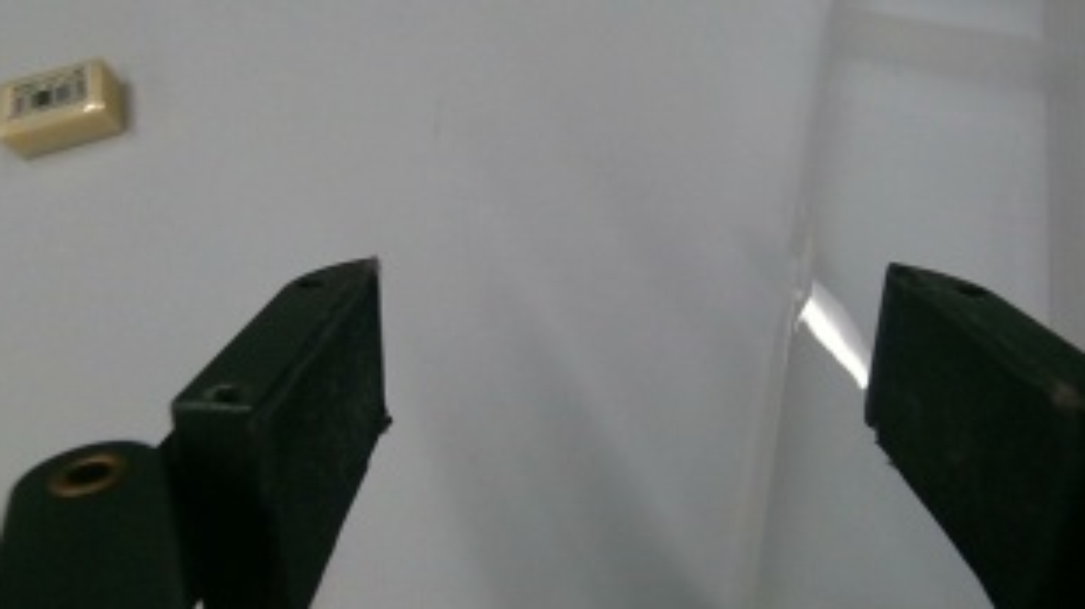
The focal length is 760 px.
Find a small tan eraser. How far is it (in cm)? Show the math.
Location: (61, 106)
Opposite edges: (48, 71), (67, 146)
Span in pixels = sqrt((67 - 48)^2 + (146 - 71)^2) = 77 px
Actual span: about 2.5 cm
Depth = focal length * actual span / span in pixels = 760 * 2.5 / 77 = 24.7 cm
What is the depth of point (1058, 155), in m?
0.22
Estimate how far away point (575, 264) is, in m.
0.21
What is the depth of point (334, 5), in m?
0.26
